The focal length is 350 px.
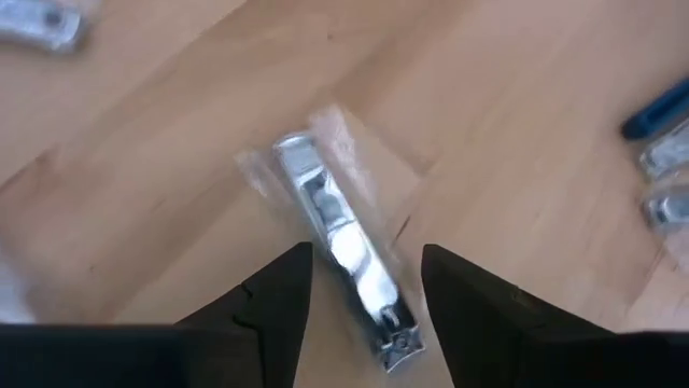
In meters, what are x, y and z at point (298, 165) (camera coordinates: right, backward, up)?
(-0.014, -0.115, 0.010)

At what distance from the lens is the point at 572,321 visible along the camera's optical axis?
0.197 ft

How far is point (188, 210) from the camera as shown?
10.9cm

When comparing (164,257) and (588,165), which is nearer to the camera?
(164,257)

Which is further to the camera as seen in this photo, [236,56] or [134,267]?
[236,56]

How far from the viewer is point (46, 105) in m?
0.108

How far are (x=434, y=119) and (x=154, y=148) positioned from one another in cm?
10.0

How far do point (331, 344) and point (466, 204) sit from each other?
0.228 feet

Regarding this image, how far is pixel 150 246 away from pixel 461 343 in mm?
90

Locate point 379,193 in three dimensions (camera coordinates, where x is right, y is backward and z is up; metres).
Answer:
(0.013, -0.124, 0.001)

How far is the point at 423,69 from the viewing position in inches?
5.54

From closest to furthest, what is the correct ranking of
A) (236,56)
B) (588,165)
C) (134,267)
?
(134,267)
(236,56)
(588,165)

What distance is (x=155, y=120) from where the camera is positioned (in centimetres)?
11.4

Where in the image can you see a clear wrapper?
[335,233]

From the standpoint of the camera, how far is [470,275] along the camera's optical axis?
3.15 inches

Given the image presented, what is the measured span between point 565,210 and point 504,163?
0.032 m

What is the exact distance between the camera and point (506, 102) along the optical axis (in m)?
0.145

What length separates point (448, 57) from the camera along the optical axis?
145 millimetres
